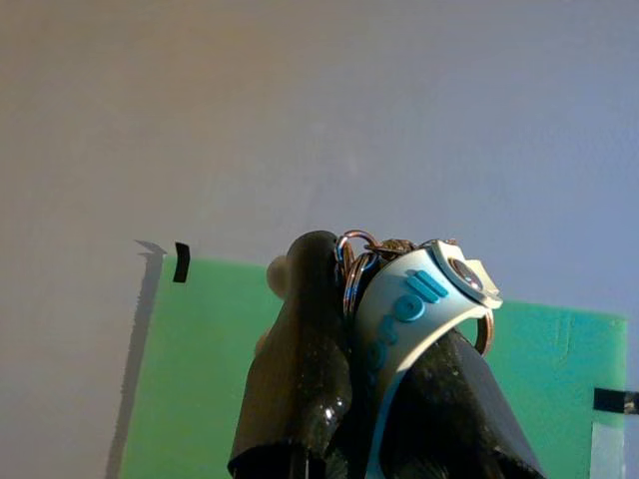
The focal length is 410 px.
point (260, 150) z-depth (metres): 0.425
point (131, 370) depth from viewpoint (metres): 0.423
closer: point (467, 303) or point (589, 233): point (467, 303)
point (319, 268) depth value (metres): 0.075
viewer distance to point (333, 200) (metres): 0.384
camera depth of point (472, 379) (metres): 0.058
